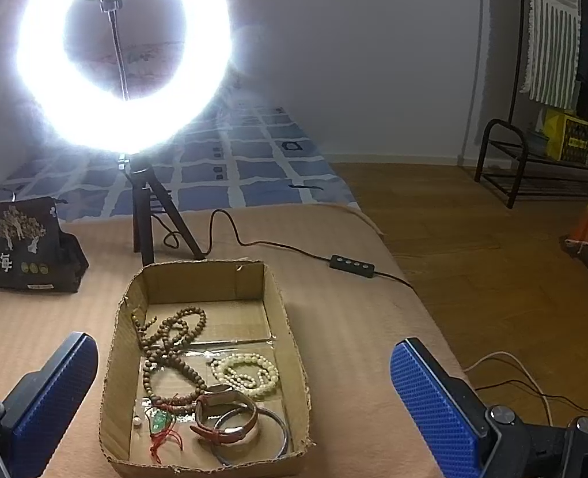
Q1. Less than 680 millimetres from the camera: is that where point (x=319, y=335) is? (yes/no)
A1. Yes.

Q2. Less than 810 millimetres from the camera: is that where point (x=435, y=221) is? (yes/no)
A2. No.

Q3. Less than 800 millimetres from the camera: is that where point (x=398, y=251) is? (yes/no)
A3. No.

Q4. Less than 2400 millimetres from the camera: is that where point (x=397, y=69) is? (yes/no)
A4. Yes.

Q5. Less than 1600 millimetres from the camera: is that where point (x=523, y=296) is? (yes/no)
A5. Yes.

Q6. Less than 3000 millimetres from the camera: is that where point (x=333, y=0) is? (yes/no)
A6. Yes.

